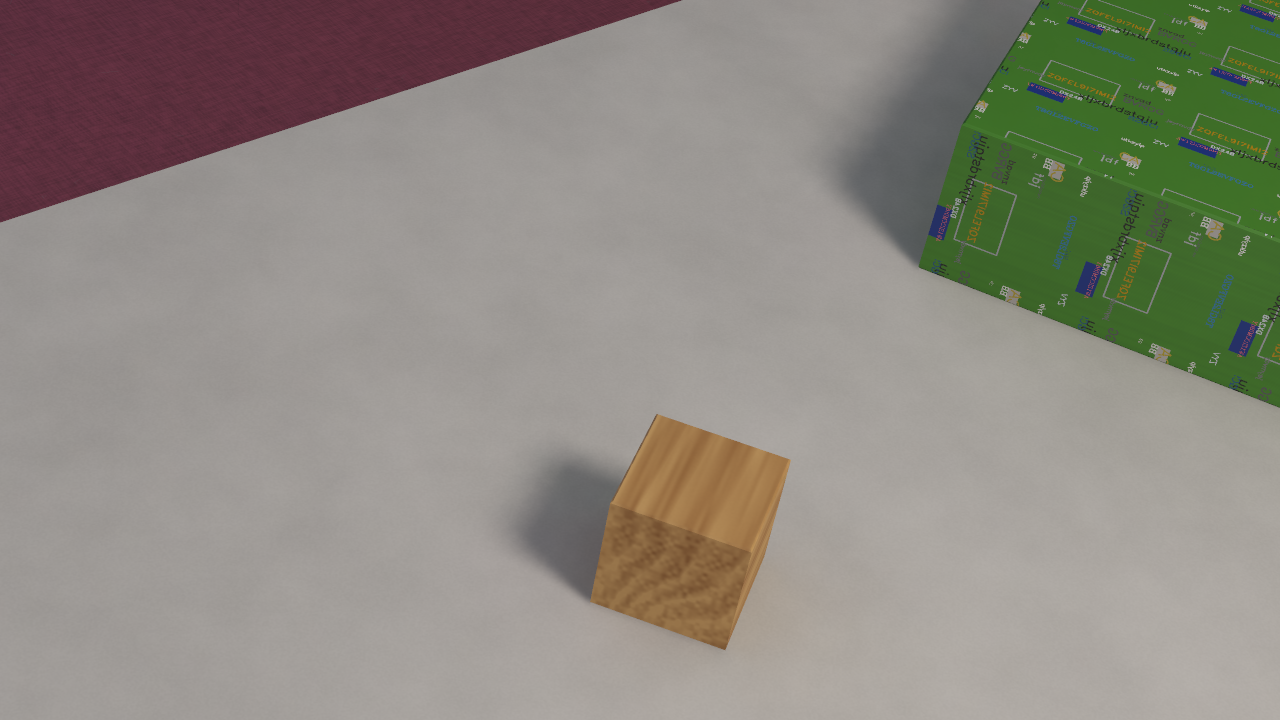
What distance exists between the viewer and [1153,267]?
0.665 metres

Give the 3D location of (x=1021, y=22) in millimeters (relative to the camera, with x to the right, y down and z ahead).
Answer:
(155, -137, 842)

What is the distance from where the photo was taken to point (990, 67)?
81.1 centimetres

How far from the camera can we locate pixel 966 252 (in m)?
0.691

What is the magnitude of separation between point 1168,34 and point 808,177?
0.445 feet

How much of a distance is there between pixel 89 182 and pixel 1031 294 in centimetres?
121.5

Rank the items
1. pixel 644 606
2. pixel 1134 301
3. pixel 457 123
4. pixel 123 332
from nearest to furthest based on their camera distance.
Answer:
pixel 644 606 → pixel 123 332 → pixel 1134 301 → pixel 457 123

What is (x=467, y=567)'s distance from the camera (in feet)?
1.855

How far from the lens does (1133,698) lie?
0.567 meters

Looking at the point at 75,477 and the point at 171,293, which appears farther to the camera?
the point at 171,293

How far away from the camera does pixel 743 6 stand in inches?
32.18

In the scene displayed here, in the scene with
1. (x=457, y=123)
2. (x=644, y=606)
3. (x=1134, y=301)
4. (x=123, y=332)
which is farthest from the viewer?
(x=457, y=123)

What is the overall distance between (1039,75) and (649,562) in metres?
0.247

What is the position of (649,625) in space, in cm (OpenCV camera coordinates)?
(0.3, 7.2, 56.0)

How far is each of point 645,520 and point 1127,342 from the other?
222mm

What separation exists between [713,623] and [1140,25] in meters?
0.304

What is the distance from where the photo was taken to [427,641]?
54.3 centimetres

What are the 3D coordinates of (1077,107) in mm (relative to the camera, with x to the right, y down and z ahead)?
(144, -83, 682)

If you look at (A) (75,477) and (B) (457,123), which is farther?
(B) (457,123)

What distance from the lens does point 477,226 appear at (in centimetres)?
68.2

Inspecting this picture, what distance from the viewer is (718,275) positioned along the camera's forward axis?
68.2cm

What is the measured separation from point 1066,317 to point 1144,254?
1.48 inches

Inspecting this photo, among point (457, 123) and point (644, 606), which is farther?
point (457, 123)
